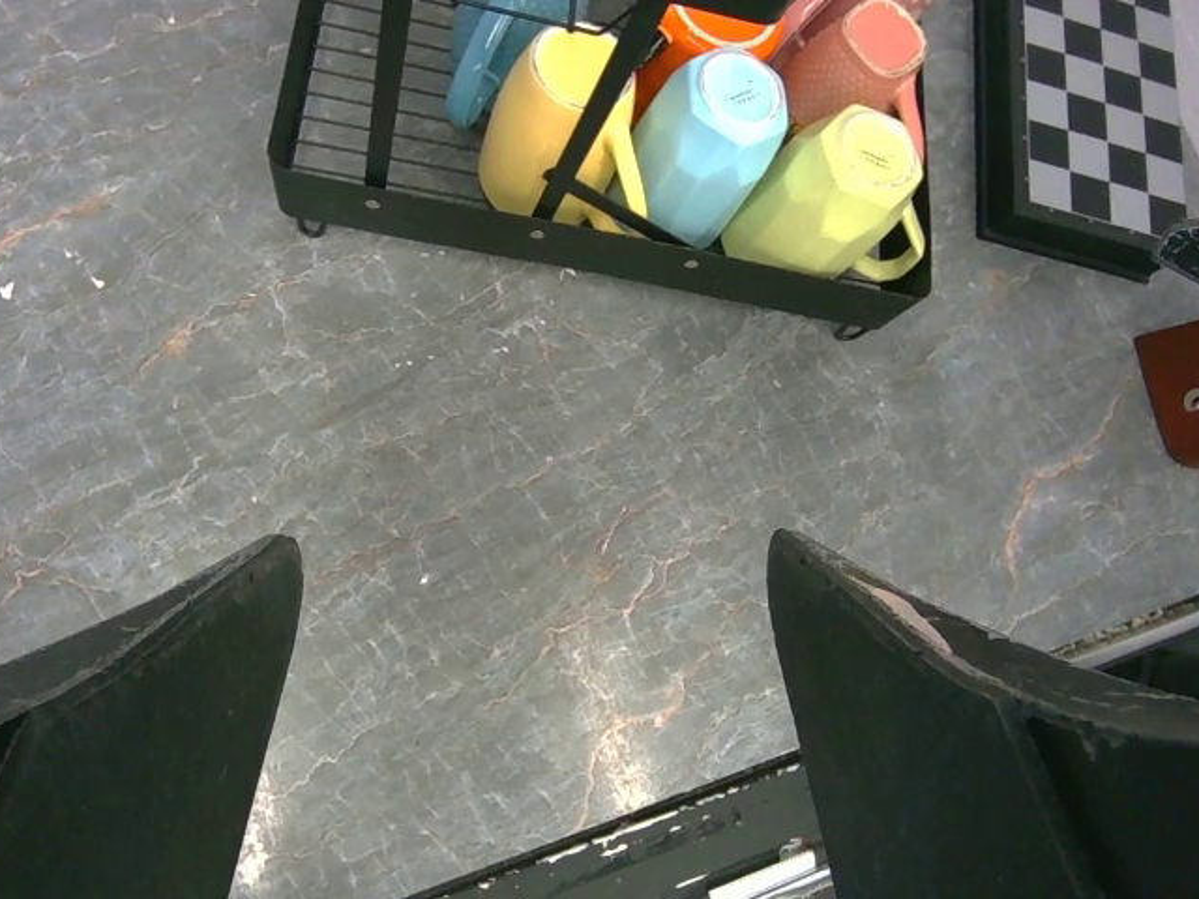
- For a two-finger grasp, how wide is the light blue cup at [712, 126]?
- 7.2 cm
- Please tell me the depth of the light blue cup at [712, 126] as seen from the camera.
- 42.2 cm
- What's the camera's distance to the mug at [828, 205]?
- 44.3 cm
